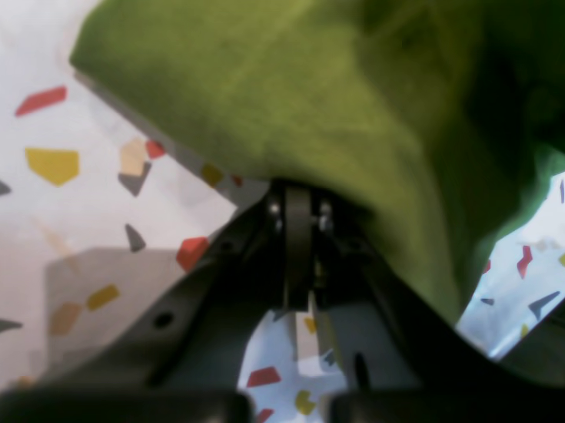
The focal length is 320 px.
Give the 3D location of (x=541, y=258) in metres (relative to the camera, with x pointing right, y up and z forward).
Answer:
(0.152, -0.027, 0.180)

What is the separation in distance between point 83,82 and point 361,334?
0.103 metres

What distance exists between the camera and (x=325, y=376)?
0.136 m

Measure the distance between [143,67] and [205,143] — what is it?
0.026m

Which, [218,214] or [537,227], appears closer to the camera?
[218,214]

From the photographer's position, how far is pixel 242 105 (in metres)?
0.097

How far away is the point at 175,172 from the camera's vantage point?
0.106 meters

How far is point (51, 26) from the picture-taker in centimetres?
8.9

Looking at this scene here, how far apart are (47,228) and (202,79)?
2.46 inches

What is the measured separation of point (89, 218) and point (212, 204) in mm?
37

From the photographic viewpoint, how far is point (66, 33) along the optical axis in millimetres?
91

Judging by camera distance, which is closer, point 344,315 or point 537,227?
point 344,315

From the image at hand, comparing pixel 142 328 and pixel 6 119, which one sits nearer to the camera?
pixel 142 328

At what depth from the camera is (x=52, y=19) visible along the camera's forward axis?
0.293 ft

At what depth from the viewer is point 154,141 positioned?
10.3 centimetres

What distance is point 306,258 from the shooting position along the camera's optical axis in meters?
0.096

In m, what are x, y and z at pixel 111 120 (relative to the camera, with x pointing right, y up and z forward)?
(-0.051, 0.027, 0.098)

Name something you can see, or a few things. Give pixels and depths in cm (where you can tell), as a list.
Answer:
- table (0,176): 9.0 cm
- t-shirt (295,87)
